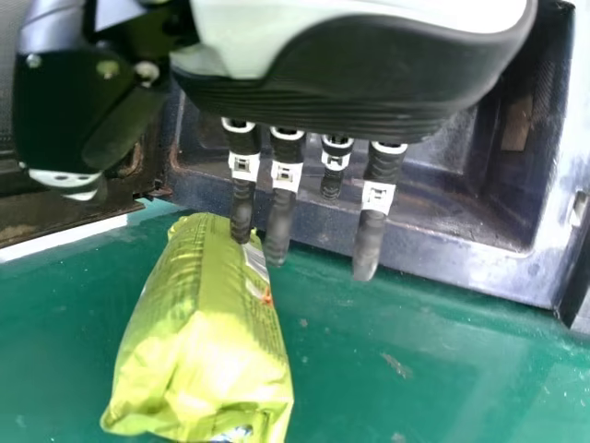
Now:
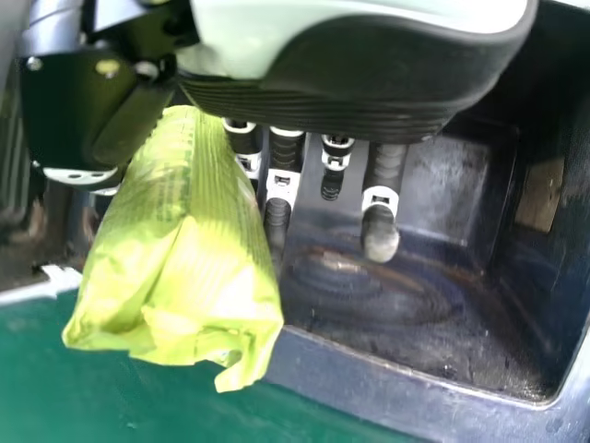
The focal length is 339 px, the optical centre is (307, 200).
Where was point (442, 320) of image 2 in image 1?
[448, 216]
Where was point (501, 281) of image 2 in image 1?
[492, 196]
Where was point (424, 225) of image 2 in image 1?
[426, 159]
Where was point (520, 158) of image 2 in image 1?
[503, 101]
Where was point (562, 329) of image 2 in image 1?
[532, 207]
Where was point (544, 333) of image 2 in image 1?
[521, 216]
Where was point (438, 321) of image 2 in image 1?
[445, 216]
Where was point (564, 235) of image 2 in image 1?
[531, 149]
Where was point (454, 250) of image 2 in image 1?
[452, 178]
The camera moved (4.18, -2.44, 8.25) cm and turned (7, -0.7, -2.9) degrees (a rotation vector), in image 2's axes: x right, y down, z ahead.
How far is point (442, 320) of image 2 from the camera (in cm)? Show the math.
Same point in image 1: (448, 216)
Lens distortion: too large to triangulate
Depth ≈ 20.5 cm
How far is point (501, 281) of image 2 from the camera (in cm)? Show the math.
Same point in image 1: (492, 196)
Lens distortion: too large to triangulate
Depth ≈ 28.0 cm
